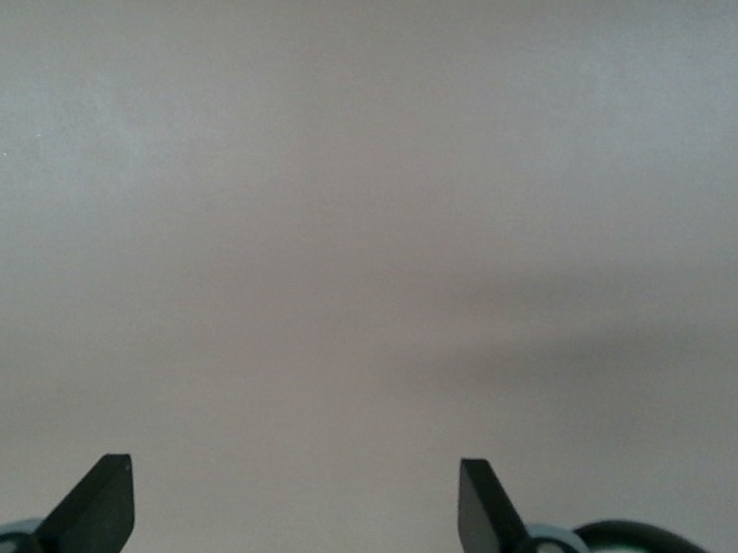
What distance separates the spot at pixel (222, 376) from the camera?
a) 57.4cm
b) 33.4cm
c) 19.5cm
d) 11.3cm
a) 57.4cm
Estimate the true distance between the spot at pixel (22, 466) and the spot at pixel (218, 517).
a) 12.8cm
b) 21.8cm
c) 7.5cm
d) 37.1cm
b) 21.8cm
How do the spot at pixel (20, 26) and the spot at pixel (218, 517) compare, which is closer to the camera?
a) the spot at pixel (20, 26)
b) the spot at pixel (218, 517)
a) the spot at pixel (20, 26)
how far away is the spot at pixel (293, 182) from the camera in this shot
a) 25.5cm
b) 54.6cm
b) 54.6cm
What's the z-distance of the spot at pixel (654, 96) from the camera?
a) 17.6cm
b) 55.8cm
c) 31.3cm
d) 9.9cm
b) 55.8cm
